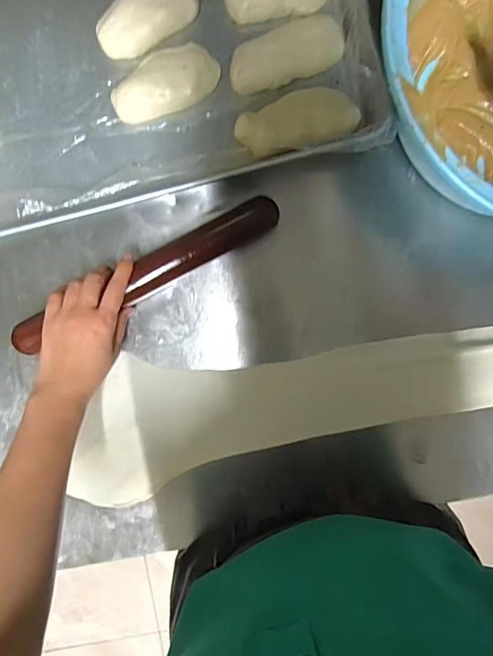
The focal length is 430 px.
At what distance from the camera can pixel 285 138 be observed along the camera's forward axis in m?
0.463

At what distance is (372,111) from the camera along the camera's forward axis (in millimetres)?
460

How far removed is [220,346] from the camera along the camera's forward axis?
50.3 cm

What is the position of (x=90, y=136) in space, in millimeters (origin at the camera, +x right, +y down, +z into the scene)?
(-181, -223, 484)

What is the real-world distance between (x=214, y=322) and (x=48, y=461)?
0.222 meters

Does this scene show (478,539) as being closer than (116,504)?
No

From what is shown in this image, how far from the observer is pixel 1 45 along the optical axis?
1.572ft

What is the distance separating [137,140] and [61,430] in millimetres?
327

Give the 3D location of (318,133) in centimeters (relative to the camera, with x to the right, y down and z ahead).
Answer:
(7.9, -21.2, 45.7)

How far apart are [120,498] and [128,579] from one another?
124.7 cm

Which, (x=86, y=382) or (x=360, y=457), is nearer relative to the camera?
(x=86, y=382)

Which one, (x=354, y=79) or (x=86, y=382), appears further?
(x=354, y=79)

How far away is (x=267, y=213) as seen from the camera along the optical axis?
1.531 ft

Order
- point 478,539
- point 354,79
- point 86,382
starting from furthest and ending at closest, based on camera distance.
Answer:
point 478,539 → point 354,79 → point 86,382

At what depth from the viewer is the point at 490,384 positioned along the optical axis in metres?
0.488

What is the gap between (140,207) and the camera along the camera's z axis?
0.483 metres

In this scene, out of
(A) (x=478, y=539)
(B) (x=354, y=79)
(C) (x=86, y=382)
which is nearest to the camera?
(C) (x=86, y=382)

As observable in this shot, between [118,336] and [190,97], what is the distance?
28.0cm

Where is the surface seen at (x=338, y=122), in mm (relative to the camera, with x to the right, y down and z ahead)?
(98, -221, 451)

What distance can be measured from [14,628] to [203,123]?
0.496 meters

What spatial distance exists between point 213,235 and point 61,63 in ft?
0.890

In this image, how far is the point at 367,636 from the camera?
0.665 feet

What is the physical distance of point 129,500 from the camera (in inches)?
19.99
